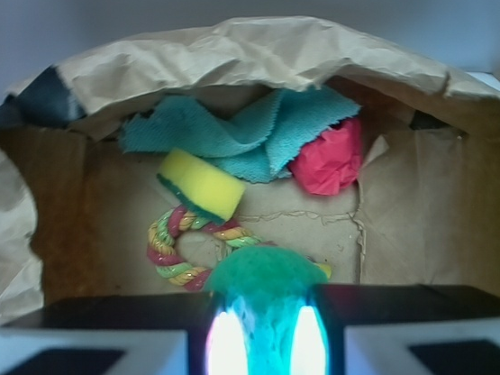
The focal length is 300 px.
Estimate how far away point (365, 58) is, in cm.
11.8
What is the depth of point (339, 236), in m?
0.23
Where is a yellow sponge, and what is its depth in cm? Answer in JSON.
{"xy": [206, 189], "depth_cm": 18.6}
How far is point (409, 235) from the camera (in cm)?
23.0
